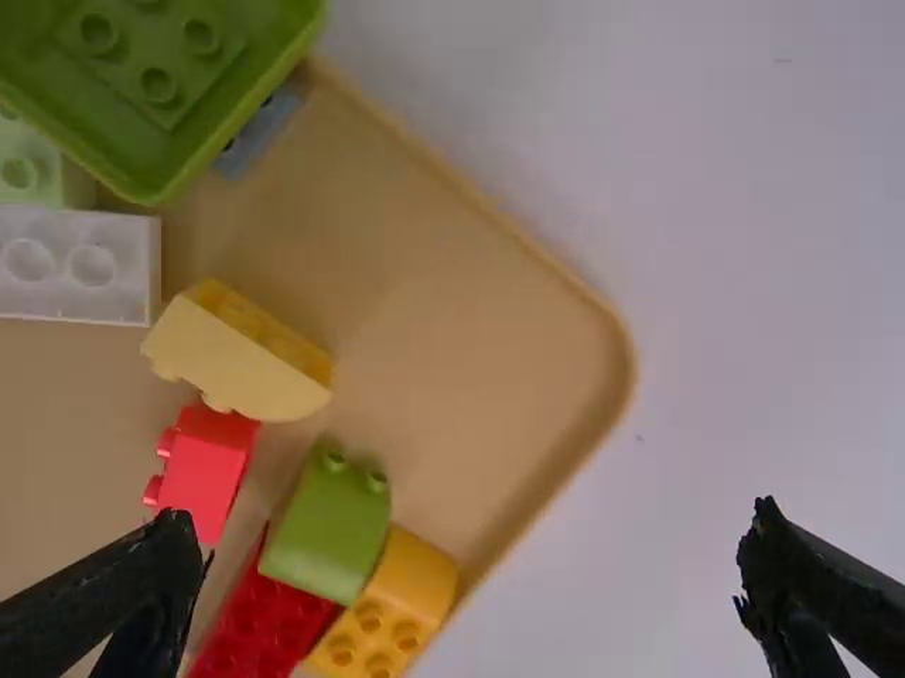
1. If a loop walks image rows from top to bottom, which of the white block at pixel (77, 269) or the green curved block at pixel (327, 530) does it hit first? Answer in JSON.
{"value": "the white block"}
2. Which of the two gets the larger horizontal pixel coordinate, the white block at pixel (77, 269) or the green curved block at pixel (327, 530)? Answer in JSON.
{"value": "the green curved block"}
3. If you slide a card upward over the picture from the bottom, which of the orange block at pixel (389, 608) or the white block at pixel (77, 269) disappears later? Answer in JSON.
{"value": "the white block"}
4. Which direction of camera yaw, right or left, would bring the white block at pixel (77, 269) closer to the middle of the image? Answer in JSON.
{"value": "left"}
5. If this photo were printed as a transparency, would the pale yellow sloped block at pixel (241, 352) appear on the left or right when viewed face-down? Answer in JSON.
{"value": "right"}
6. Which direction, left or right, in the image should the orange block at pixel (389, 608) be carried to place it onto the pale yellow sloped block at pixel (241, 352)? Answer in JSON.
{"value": "left"}
